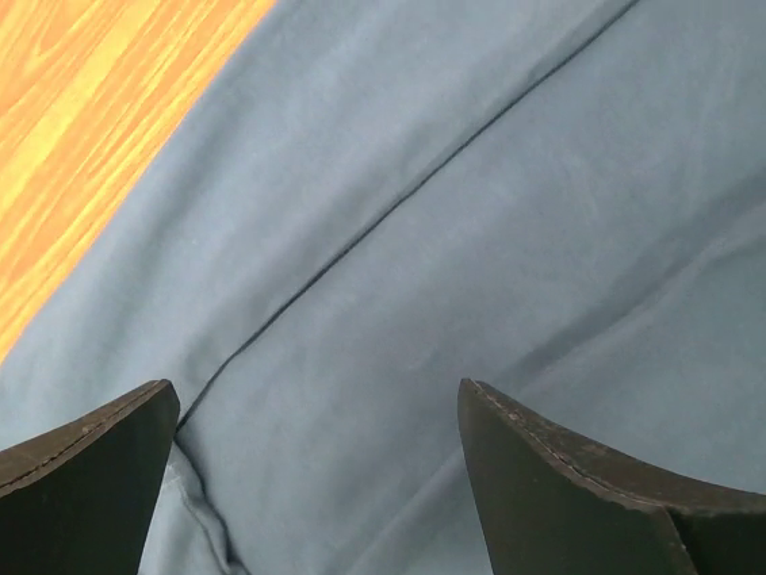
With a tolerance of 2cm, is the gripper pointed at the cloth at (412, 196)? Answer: nope
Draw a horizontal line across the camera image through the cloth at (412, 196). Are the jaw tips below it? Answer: Yep.
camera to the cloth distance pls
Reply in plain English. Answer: Looking through the camera, the cloth is about 19.9cm away.
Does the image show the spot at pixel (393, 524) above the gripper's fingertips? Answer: Nope.
